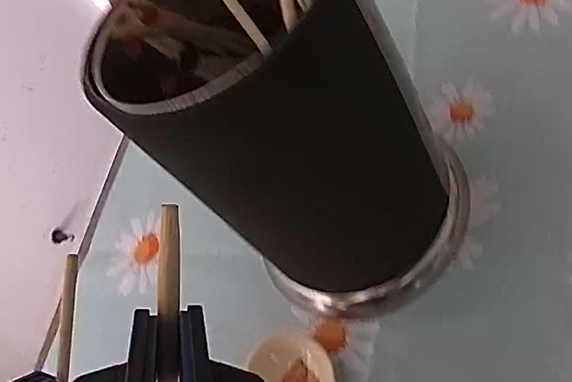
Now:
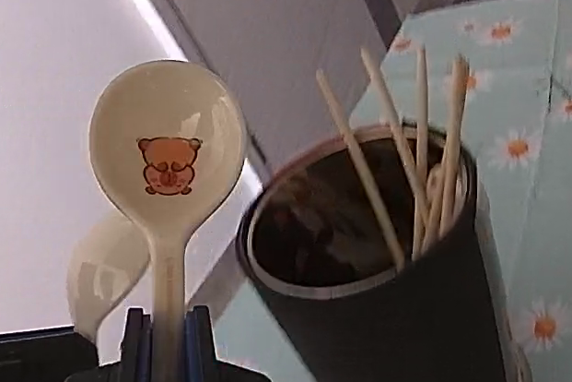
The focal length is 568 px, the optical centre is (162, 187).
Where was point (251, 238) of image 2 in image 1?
[99, 73]
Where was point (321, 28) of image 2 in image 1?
out of view
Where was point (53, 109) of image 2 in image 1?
out of view
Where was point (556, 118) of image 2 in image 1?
out of view
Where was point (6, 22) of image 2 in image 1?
out of view
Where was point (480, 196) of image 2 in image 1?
out of view
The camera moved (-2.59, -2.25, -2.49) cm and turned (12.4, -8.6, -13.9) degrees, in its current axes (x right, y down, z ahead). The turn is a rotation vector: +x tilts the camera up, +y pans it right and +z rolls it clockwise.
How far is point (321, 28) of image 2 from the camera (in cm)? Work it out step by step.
Match in image 1: out of view, so can't triangulate
Estimated depth ≈ 141.4 cm
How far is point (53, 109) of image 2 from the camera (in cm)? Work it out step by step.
Match in image 1: out of view, so can't triangulate
Estimated depth ≈ 154.8 cm
